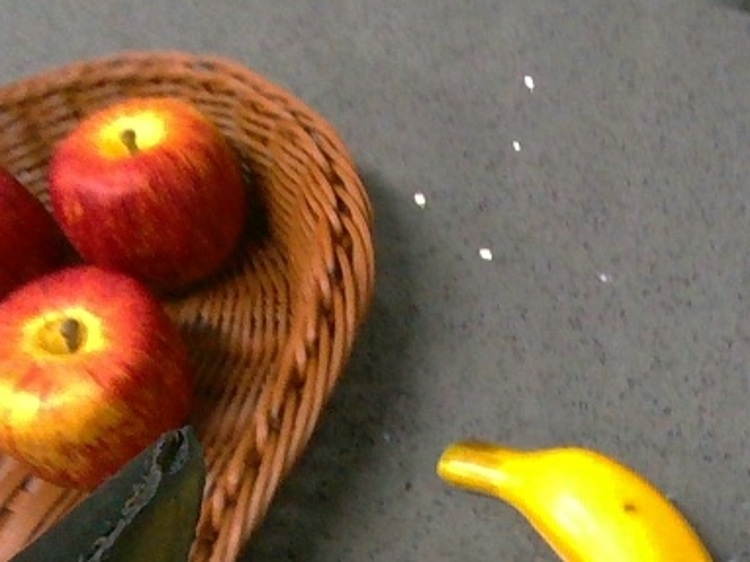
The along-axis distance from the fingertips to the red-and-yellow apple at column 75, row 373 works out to 12 cm.
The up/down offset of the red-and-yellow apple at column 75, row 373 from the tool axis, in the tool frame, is 8 cm down.
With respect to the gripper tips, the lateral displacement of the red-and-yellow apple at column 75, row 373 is 12 cm left.
